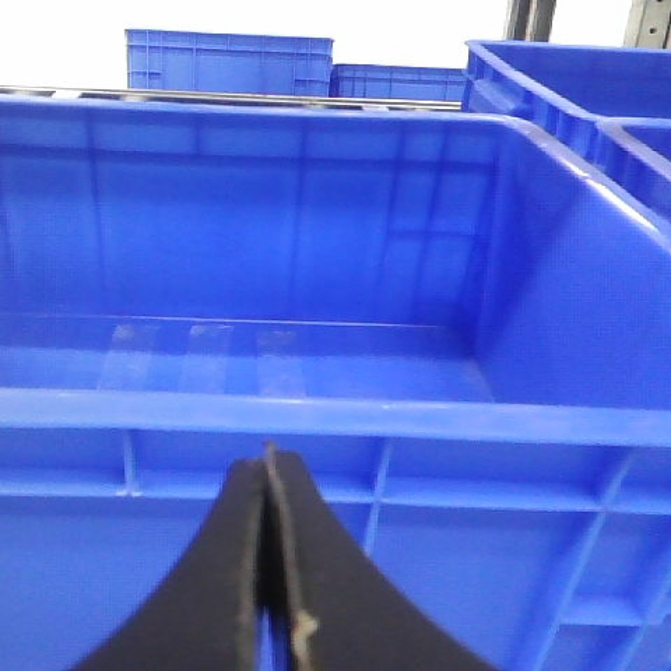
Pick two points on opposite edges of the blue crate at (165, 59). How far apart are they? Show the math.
Real size ≈ 31.8 cm
Opposite edges: (128, 58), (330, 67)
Apparent size = √((330 - 128)² + (67 - 58)²) = 202 px
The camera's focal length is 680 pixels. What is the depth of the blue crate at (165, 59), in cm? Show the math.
Depth = focal length × real size / apparent size = 680 × 31.8 / 202 = 107.0 cm
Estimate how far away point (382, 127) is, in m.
0.414
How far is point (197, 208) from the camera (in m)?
0.436
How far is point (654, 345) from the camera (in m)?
0.271
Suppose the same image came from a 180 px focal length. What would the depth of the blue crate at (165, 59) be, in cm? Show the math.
Depth = focal length × real size / apparent size = 180 × 31.8 / 202 = 28.3 cm
